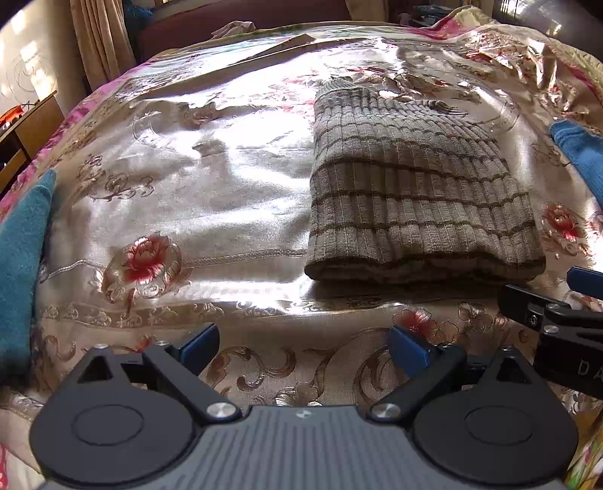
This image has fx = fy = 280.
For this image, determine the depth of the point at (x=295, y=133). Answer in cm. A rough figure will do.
31 centimetres.

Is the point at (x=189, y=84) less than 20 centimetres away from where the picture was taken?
Nope.

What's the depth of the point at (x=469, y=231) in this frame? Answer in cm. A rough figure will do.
16 centimetres.

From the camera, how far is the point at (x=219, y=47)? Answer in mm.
866 millimetres.

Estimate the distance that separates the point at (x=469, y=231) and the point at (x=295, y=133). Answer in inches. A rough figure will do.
9 inches.

